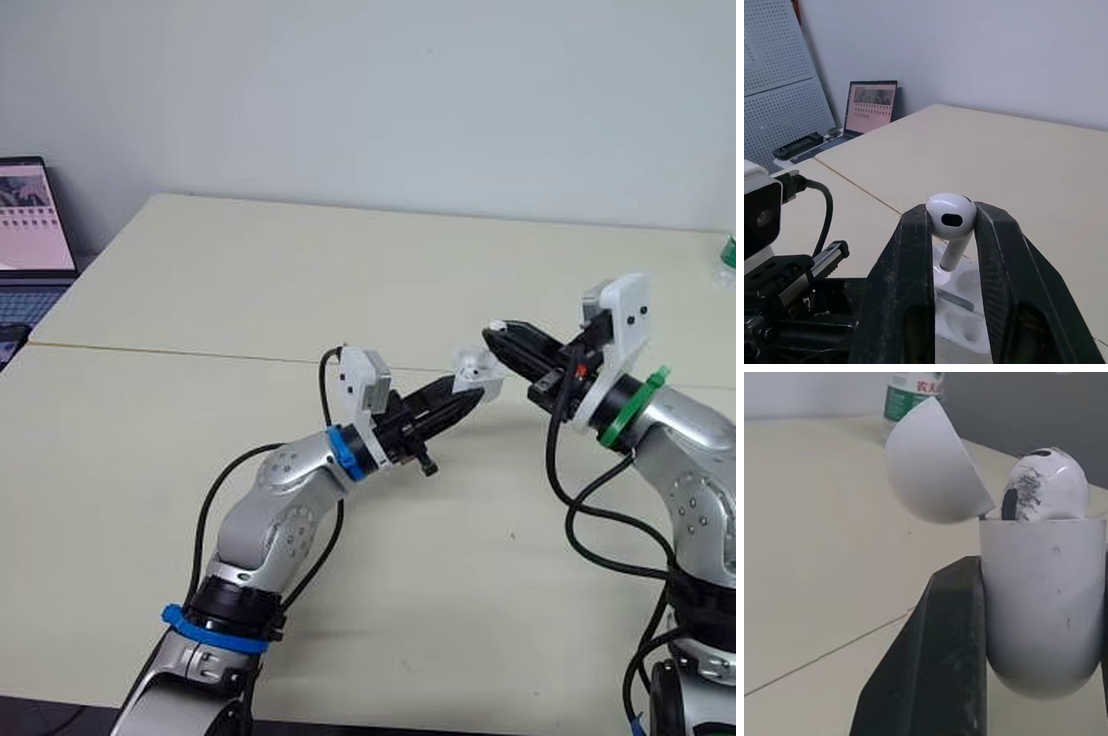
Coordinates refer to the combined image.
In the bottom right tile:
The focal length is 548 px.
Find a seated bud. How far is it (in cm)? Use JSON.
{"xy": [1043, 484], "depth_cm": 8.2}
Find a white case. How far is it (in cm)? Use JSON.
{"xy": [1040, 605], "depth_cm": 7.9}
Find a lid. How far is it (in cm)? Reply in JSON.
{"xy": [931, 462], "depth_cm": 9.0}
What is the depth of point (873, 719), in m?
0.062
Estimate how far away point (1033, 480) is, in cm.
8.2
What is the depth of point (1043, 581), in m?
0.078
